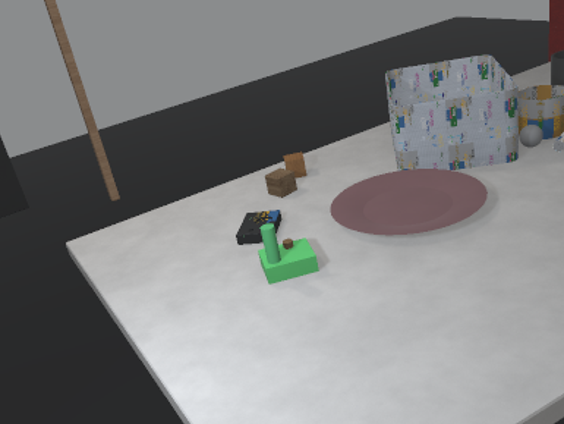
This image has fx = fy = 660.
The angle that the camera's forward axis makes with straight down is 66 degrees.
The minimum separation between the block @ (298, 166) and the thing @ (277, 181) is 33 mm.
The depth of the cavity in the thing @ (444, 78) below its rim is 124 mm.
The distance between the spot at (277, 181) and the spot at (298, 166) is 93 mm.
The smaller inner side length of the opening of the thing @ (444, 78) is 203 mm.
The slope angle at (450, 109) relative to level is 90 degrees.
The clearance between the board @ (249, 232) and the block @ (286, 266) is 65 mm.
